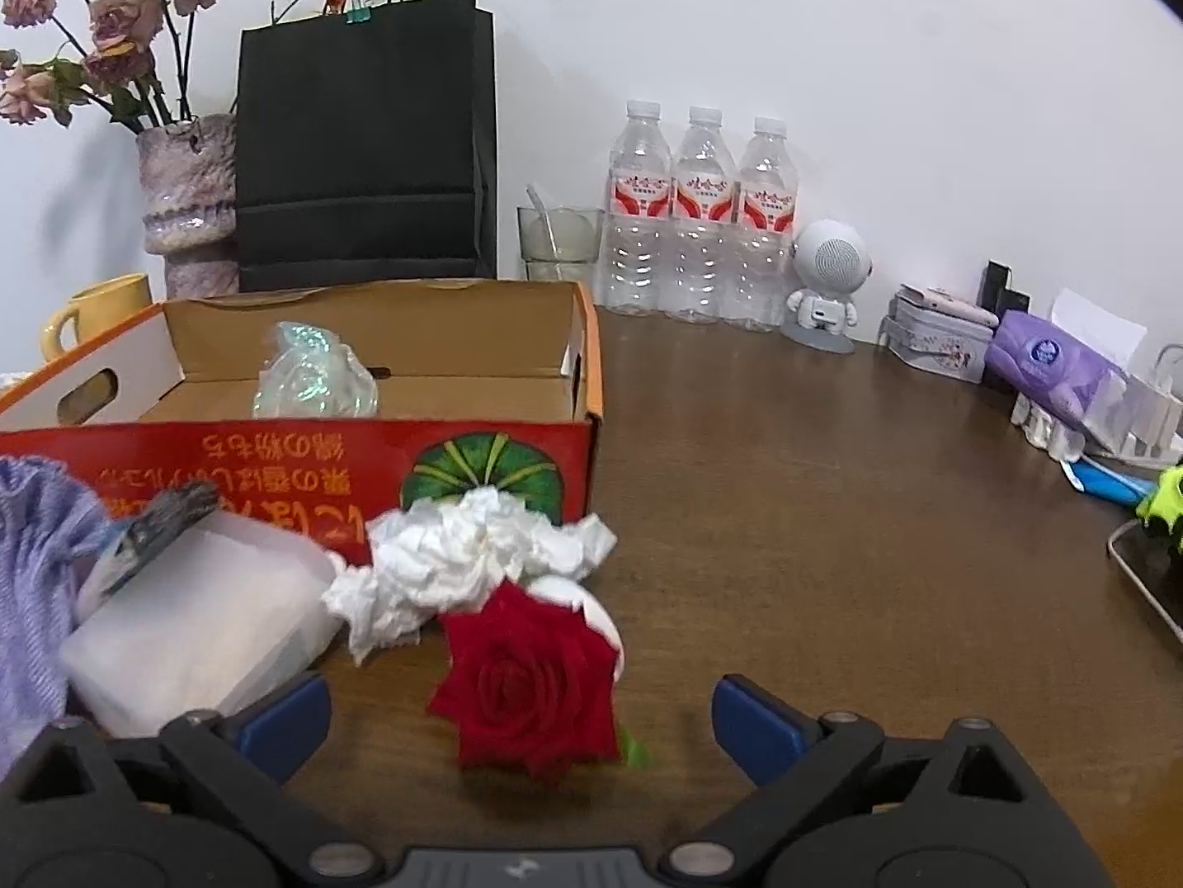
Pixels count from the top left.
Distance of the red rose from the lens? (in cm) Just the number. 16.0
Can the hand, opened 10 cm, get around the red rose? yes
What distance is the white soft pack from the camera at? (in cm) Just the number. 16.7
